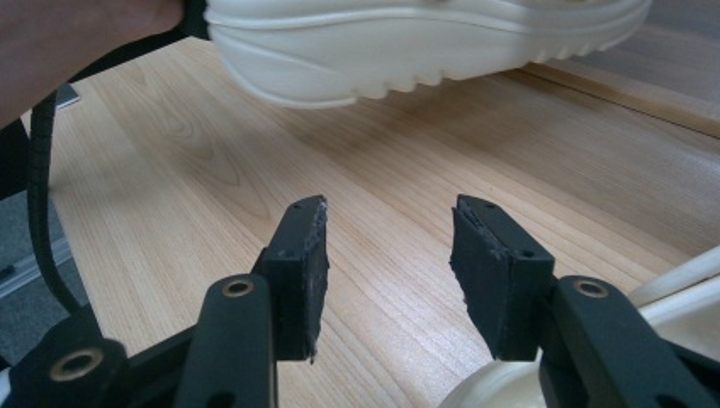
The spot at x=452, y=118 — depth? Give it in millimetres. Digits only. Answer: 264
What depth would a depth sensor at the camera report for the spot at x=112, y=259? Give it in millimetres. Digits only. Answer: 213
depth of the spot at x=248, y=150
Give it in millimetres. Digits only. Answer: 266
Find the distance between the spot at x=676, y=136 and the spot at x=452, y=118. Give it in millimetres. Digits only. Answer: 137
Estimate how far the spot at x=418, y=383 lies from the spot at x=112, y=259 in the physical scene. Give it in millimetres. Digits only. Answer: 183
